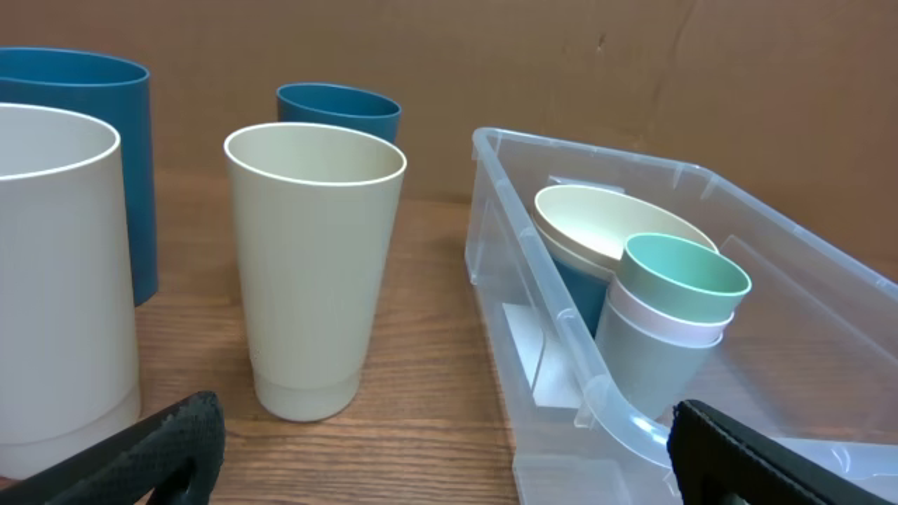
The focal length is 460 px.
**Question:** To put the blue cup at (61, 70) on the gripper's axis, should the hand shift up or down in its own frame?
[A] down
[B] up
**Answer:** [B]

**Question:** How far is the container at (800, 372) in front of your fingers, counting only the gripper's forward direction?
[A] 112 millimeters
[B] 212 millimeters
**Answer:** [B]

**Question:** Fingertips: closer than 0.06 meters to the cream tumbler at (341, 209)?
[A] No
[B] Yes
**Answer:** [A]

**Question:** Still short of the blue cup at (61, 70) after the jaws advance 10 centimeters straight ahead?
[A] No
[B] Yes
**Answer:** [B]

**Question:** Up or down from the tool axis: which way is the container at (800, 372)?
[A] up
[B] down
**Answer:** [B]

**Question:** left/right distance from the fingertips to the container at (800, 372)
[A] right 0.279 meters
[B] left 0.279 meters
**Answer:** [A]

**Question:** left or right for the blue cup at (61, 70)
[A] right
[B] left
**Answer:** [B]

